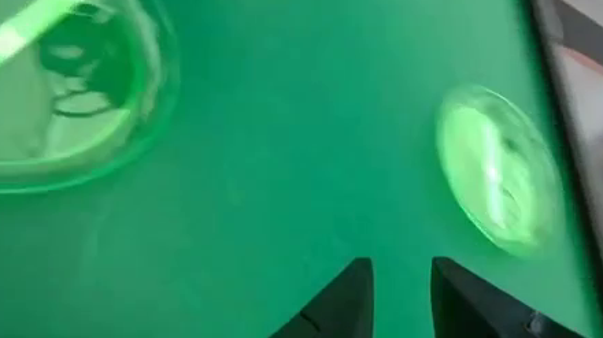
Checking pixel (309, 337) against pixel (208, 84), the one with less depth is pixel (309, 337).
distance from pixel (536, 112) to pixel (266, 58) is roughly 0.310 meters
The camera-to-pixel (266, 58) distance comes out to 0.302 meters.
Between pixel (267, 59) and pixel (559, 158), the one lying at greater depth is pixel (559, 158).
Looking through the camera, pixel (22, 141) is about 0.217 meters away.
